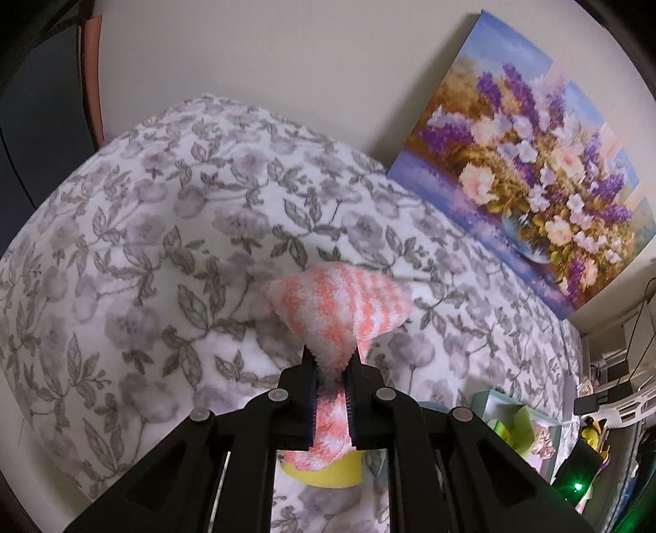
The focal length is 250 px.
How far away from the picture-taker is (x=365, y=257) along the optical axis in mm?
325

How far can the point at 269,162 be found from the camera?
362mm

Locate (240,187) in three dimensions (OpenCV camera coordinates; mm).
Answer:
(-122, -132, 322)

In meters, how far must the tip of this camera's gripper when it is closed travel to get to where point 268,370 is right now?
0.124

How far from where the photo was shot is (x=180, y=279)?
0.240 meters

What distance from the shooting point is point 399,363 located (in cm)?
27.1

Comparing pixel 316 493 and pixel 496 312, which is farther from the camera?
pixel 496 312

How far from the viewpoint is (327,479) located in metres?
0.167

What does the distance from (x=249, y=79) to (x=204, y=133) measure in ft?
0.644

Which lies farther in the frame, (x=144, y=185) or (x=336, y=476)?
(x=144, y=185)

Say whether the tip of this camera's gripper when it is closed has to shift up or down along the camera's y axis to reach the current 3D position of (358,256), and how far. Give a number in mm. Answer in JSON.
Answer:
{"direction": "up", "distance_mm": 68}

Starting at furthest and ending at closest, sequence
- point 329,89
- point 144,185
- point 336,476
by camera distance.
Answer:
point 329,89
point 144,185
point 336,476

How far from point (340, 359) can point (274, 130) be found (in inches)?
18.01

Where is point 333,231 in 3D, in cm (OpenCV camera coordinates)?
(0.8, -6.7, 33.1)

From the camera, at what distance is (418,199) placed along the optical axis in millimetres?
424

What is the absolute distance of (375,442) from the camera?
0.064m

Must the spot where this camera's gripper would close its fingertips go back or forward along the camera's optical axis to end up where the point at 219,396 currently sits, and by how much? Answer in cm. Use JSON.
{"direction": "forward", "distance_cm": 7.2}

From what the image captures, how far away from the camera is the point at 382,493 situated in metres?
0.193

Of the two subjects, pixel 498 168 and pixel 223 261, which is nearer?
pixel 223 261

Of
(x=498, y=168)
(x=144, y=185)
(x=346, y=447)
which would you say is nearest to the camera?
(x=346, y=447)

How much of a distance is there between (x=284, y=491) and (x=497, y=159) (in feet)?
1.774

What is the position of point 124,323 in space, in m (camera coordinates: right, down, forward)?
(-0.213, 0.044, 0.198)

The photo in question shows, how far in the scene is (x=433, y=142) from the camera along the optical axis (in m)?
0.351

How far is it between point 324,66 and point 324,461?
1.849 feet

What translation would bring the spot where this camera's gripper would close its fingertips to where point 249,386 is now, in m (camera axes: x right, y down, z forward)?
(-0.073, 0.064, 0.085)

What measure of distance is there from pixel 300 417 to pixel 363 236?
11.72 inches

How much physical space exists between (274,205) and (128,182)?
0.240m
